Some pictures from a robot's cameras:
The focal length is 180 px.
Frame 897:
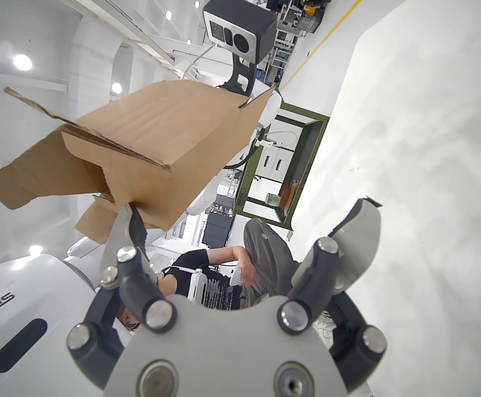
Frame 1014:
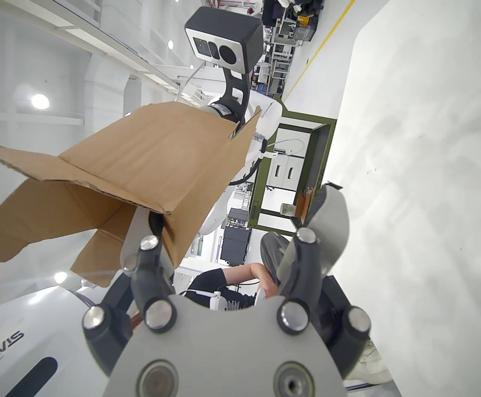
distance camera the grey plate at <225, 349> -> It's 0.05 m away.
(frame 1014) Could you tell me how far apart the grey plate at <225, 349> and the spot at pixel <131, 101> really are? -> Around 4.90 m.
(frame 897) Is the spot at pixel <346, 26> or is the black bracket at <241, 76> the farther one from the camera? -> The spot at pixel <346, 26> is more distant.
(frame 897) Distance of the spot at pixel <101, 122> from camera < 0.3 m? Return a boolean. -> True
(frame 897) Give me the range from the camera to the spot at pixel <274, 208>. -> Its depth is about 1.19 m.
